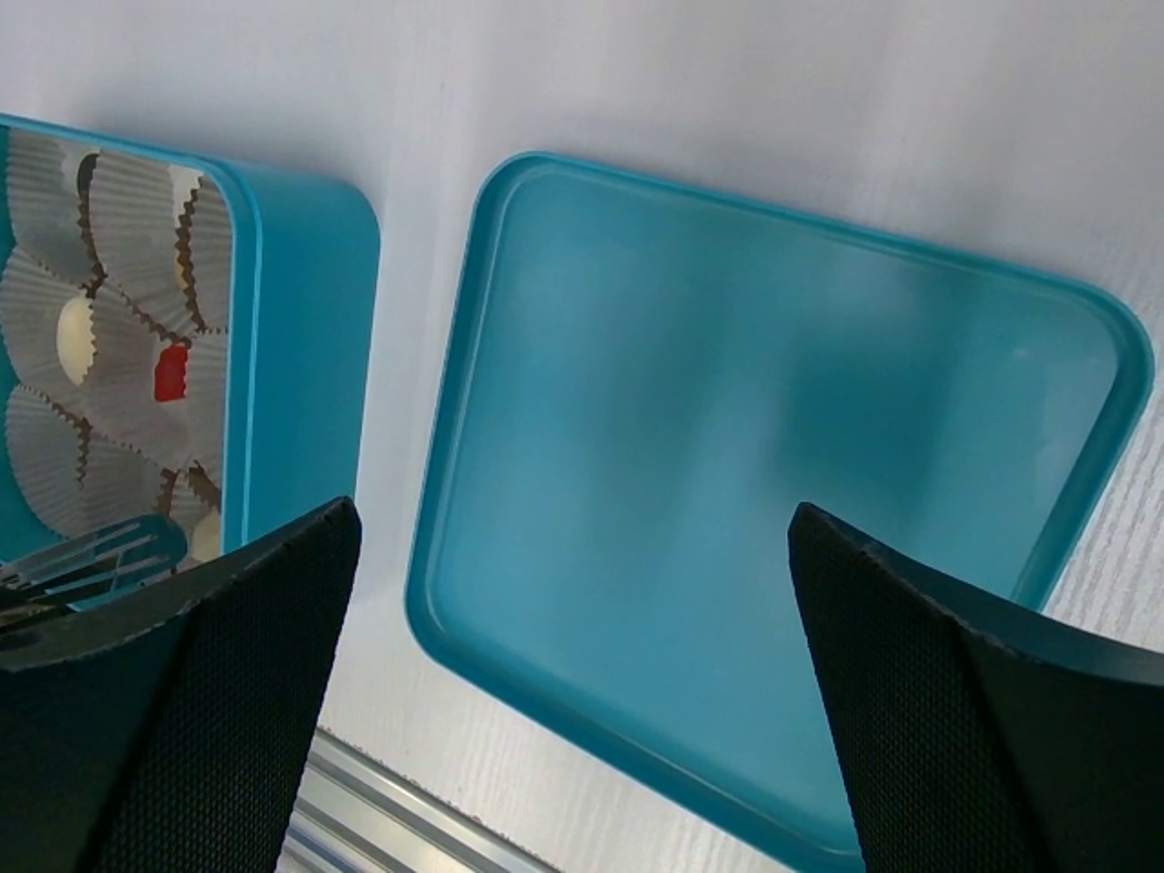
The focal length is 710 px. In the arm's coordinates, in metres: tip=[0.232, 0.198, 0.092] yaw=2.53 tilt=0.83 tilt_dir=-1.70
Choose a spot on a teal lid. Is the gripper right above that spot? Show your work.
Teal lid: at (762, 453)
Spot straight below the gripper: (692, 458)
Gap right in the image ≈ 0.021 m
Gap up in the image ≈ 0.003 m
Image right, in the arm's axes = (cos(yaw), sin(yaw)) = (cos(2.53), sin(2.53)) = (-0.819, 0.574)
Image up, in the arm's axes = (-sin(yaw), cos(yaw)) = (-0.574, -0.819)
Move = gap right × image right + gap up × image up = 0.021 × (-0.819, 0.574) + 0.003 × (-0.574, -0.819) = (-0.019, 0.010) m
Goal = tip + move = (0.232, 0.198) + (-0.019, 0.010) = (0.213, 0.208) m
Length of the move = √((-0.019)² + 0.010²) = 0.021 m
Lined up (within 0.02 m)? 0.021 ≥ 0.02, so no
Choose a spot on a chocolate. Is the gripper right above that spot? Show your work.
Chocolate: at (170, 373)
Spot straight below the gripper: (692, 458)
Gap right in the image ≈ -0.225 m
Gap up in the image ≈ 0.017 m
Image right, in the arm's axes = (cos(yaw), sin(yaw)) = (cos(2.53), sin(2.53)) = (-0.819, 0.574)
Image up, in the arm's axes = (-sin(yaw), cos(yaw)) = (-0.574, -0.819)
Move = gap right × image right + gap up × image up = -0.225 × (-0.819, 0.574) + 0.017 × (-0.574, -0.819) = (0.175, -0.143) m
Goal = tip + move = (0.232, 0.198) + (0.175, -0.143) = (0.407, 0.055) m
Length of the move = √(0.175² + (-0.143)²) = 0.226 m
Lined up (within 0.02 m)? 0.226 ≥ 0.02, so no
